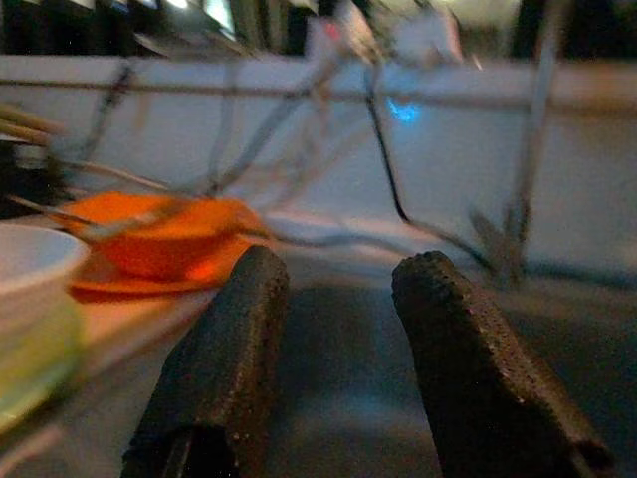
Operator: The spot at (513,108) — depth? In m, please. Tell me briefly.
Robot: The camera is 0.441m from the spot at (513,108).
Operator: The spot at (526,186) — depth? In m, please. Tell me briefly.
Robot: The camera is 0.415m from the spot at (526,186).
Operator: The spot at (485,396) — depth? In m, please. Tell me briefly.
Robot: The camera is 0.064m from the spot at (485,396).
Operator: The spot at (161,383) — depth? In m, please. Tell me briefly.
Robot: The camera is 0.063m from the spot at (161,383).
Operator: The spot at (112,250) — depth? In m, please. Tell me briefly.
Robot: The camera is 0.343m from the spot at (112,250).
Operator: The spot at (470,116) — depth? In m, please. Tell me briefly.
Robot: The camera is 0.456m from the spot at (470,116).
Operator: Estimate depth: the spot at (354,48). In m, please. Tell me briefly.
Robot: Approximately 0.467m.
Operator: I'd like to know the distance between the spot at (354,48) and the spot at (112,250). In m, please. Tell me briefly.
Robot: It comes to 0.343m.
